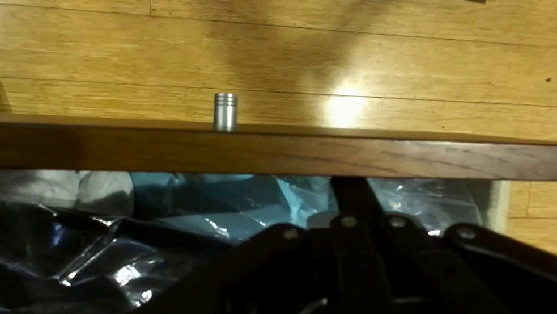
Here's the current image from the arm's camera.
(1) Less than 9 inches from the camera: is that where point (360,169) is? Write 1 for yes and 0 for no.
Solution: 1
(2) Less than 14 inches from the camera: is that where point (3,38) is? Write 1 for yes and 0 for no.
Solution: 0
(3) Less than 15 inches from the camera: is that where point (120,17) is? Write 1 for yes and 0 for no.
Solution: 0
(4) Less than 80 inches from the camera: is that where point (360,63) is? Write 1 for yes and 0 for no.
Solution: 1
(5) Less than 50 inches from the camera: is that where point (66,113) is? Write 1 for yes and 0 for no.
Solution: 1
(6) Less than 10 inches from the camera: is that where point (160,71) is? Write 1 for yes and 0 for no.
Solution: 0
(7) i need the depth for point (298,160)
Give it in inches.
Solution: 6.0
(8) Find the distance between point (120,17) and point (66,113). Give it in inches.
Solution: 8.7
